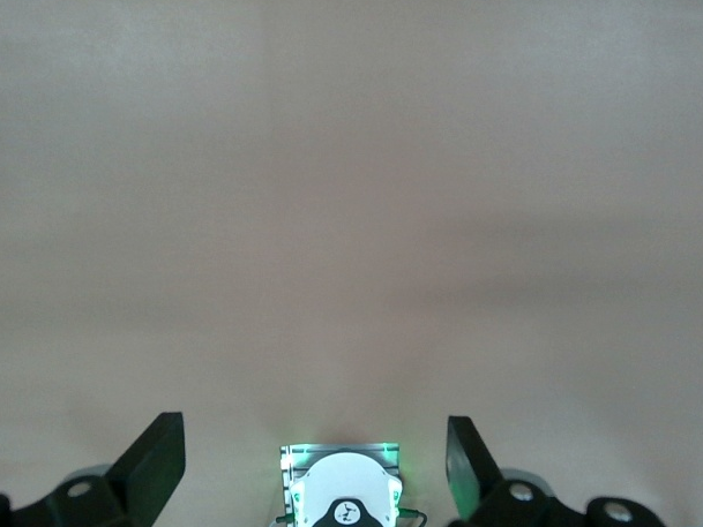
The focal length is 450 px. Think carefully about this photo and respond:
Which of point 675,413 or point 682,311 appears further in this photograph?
point 675,413

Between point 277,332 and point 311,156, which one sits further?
point 277,332

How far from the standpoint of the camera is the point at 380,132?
1.881ft

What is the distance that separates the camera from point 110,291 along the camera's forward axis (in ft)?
2.09

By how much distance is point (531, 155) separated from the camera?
587 mm

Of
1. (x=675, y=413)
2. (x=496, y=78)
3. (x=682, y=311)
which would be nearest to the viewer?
(x=496, y=78)

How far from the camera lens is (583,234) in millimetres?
626

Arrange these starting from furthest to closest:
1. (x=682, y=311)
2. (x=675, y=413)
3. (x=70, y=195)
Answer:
1. (x=675, y=413)
2. (x=682, y=311)
3. (x=70, y=195)

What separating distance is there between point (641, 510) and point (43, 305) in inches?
29.40

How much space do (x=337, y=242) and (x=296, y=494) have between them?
1.441 ft

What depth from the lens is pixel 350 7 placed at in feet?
1.72

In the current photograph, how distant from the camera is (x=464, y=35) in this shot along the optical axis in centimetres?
53.6

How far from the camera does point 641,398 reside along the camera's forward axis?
2.369 ft

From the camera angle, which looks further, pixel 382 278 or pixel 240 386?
pixel 240 386

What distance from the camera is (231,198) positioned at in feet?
1.96

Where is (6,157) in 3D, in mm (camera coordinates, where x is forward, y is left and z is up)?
(571, 448, 138)

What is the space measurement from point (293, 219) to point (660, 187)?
50.3 centimetres

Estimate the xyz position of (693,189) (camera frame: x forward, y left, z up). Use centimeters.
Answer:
(60.7, -46.7, 10.1)

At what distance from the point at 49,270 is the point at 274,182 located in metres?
0.35

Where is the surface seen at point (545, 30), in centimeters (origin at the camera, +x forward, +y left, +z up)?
(53.6, -23.5, 28.3)

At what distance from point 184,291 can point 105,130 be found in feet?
0.77

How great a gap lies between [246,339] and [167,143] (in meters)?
0.30

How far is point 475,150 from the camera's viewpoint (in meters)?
0.58
